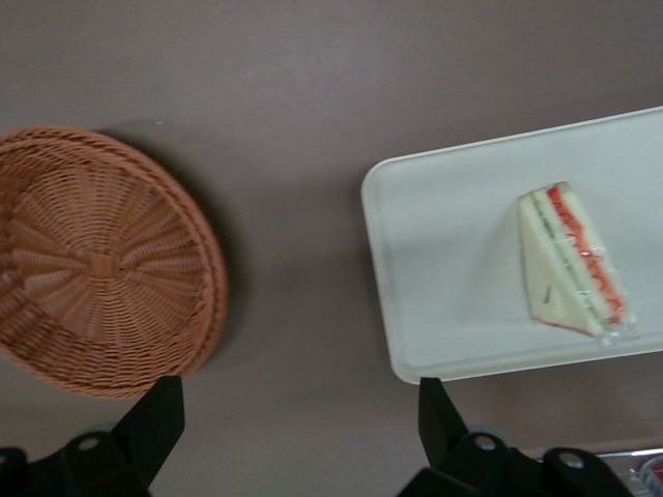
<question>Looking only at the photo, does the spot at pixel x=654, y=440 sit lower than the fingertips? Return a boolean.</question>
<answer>True.</answer>
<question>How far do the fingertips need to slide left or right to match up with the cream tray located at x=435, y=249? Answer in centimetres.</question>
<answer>Right 12.1 cm.</answer>
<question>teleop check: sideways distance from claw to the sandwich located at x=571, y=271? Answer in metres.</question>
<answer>Right 0.226 m.</answer>
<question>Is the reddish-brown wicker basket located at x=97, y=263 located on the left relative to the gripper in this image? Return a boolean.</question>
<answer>True</answer>
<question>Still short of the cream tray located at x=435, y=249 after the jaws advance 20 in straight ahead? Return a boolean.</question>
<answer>False</answer>
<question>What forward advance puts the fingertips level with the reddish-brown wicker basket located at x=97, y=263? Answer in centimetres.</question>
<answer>27.8 cm.</answer>
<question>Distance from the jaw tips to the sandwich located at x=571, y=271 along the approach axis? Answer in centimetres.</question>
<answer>19.7 cm.</answer>
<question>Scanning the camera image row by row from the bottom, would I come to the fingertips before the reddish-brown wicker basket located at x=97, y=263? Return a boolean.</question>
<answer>True.</answer>
